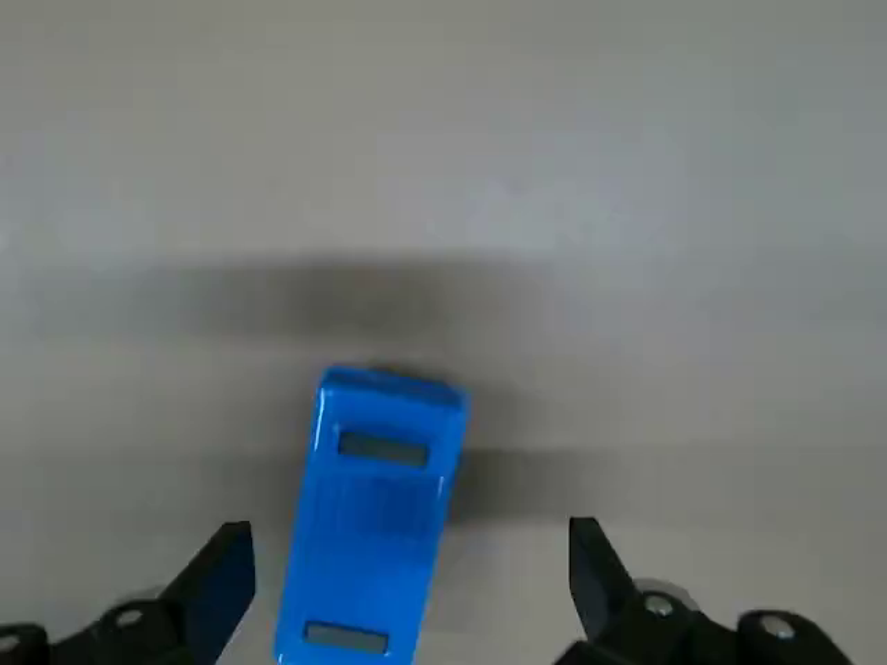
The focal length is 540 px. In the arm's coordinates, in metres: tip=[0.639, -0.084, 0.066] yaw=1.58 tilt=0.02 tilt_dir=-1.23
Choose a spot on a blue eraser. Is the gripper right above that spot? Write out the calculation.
Blue eraser: at (385, 430)
Going straight down, the gripper lands at: (421, 488)
Gap right in the image ~ -0.012 m
Gap up in the image ~ 0.020 m
Image right, in the arm's axes = (cos(yaw), sin(yaw)) = (cos(1.58), sin(1.58)) = (-0.009, 1.000)
Image up, in the arm's axes = (-sin(yaw), cos(yaw)) = (-1.000, -0.009)
Move = gap right * image right + gap up * image up = -0.012 * (-0.009, 1.000) + 0.020 * (-1.000, -0.009) = (-0.020, -0.012) m
Goal = tip + move = (0.639, -0.084) + (-0.020, -0.012) = (0.619, -0.096) m
Distance to move = sqrt((-0.020)**2 + (-0.012)**2) = 0.023 m
Lined up (within 0.02 m)? 0.023 >= 0.02, so no
